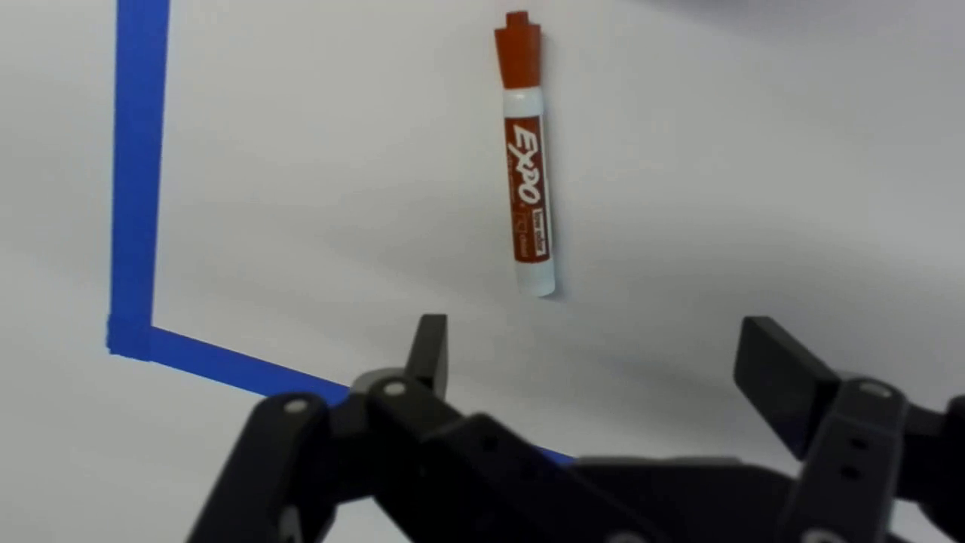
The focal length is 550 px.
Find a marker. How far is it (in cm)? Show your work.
Pixel: (517, 38)
Opposite edges: (507, 155), (544, 152)
Apparent size = √((544 - 507)² + (155 - 152)²) = 37 px
Real size ≈ 1.6 cm
Depth = focal length · real size / apparent size = 550 · 1.6 / 37 = 23.8 cm
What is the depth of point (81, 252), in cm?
29.5
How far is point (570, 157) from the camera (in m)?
0.247
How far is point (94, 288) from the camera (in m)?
0.303
